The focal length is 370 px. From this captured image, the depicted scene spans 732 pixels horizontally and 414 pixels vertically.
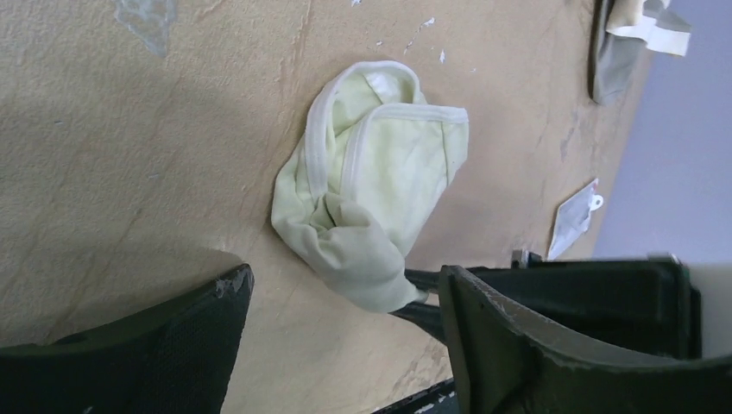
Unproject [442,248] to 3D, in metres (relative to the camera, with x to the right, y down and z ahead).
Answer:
(0.051, 0.027, 0.265)

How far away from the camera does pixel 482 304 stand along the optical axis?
11.2 centimetres

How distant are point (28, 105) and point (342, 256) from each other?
0.103 meters

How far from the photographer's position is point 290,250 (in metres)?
0.164

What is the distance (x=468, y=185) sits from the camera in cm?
27.1

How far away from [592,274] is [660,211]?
65.2 cm

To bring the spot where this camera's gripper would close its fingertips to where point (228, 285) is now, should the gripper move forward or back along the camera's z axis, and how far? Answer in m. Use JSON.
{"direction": "back", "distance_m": 0.026}

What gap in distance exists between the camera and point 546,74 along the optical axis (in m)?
0.326

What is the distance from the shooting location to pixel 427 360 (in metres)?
0.296

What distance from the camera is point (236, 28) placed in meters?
0.124

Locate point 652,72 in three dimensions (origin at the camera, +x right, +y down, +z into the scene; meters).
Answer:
(0.528, -0.259, 0.689)

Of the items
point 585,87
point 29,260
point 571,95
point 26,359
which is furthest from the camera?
point 585,87

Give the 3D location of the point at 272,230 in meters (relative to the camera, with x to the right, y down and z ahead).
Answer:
(-0.041, 0.008, 0.154)

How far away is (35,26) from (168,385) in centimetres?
9.3

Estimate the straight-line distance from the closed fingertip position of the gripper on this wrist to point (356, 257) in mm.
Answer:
7

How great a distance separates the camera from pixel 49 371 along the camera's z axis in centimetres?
5.5

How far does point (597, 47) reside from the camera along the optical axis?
1.281 feet

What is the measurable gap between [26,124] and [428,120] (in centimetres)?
14.8

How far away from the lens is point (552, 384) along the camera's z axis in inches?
2.73

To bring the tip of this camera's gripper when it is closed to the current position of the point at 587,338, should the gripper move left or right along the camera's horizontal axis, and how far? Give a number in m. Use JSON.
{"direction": "right", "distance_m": 0.058}

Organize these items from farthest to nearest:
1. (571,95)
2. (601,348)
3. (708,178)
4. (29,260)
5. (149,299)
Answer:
1. (708,178)
2. (571,95)
3. (149,299)
4. (29,260)
5. (601,348)

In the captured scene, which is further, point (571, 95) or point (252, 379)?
point (571, 95)

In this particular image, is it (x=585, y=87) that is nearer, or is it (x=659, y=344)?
(x=659, y=344)

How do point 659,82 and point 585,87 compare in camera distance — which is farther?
point 659,82

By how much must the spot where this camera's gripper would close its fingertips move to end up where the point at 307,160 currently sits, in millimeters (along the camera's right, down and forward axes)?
(-18, -45, 3)

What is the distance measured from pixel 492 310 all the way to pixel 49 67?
13.2cm

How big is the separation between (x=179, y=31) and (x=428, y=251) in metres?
0.190
